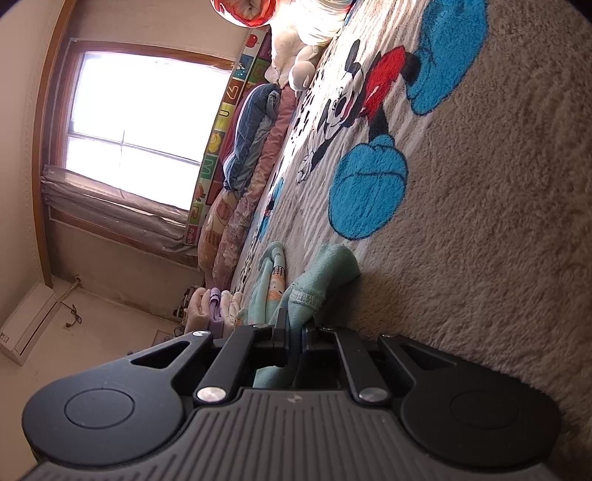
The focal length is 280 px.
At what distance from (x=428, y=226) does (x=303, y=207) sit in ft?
0.86

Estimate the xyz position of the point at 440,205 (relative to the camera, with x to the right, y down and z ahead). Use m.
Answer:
(0.059, -0.018, 0.098)

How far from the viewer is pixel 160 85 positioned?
1.44m

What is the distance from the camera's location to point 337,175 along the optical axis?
24.2 centimetres

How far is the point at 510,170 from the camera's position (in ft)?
0.21

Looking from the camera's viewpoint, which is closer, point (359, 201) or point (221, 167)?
point (359, 201)

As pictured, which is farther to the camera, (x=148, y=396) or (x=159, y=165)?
(x=159, y=165)

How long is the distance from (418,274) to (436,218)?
2.3 cm

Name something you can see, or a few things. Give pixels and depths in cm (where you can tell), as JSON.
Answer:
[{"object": "trousers", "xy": [315, 281], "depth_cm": 12.3}, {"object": "window", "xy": [141, 122]}]

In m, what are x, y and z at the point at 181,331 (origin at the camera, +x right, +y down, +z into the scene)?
(-0.954, 0.703, 2.166)

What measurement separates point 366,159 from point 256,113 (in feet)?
3.77

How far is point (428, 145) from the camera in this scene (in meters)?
0.11

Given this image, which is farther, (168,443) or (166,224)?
(166,224)

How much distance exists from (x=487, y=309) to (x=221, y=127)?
176.3 cm

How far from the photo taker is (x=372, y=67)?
0.759ft

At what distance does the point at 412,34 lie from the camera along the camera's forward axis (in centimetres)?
15.3

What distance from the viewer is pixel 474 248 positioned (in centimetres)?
7.5

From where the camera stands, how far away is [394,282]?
0.381 ft
